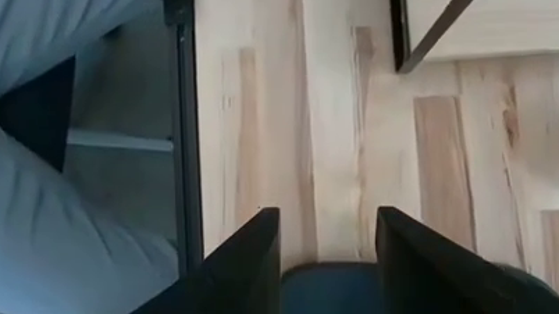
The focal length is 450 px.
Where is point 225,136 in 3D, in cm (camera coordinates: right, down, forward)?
(-4.6, -1.8, 39.1)

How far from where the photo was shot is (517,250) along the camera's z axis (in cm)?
37.2

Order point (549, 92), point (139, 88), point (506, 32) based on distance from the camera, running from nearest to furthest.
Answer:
point (506, 32)
point (549, 92)
point (139, 88)

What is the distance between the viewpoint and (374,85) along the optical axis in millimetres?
385

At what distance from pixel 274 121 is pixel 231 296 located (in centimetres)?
32.8

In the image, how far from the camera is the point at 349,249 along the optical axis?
14.98 inches

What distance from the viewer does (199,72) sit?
15.57 inches

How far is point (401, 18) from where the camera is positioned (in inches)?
15.17

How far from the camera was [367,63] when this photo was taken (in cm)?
38.6

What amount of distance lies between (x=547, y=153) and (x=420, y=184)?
0.110 m

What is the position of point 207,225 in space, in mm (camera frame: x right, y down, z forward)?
(-61, 58, 389)

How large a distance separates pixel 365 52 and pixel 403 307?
0.327 m

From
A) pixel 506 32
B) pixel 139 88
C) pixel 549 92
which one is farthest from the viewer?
pixel 139 88

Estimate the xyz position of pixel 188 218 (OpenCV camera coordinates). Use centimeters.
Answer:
(-7.8, 5.3, 39.2)

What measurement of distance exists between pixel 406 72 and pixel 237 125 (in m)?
0.152

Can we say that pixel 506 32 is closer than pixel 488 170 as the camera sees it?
Yes

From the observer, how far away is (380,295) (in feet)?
1.163

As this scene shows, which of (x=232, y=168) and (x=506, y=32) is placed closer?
(x=506, y=32)

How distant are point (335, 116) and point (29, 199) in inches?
18.37

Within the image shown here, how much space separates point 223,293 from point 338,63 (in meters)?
0.344

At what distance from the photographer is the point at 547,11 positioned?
1.094ft

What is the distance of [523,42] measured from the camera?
33.3cm

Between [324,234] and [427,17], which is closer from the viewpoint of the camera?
[427,17]
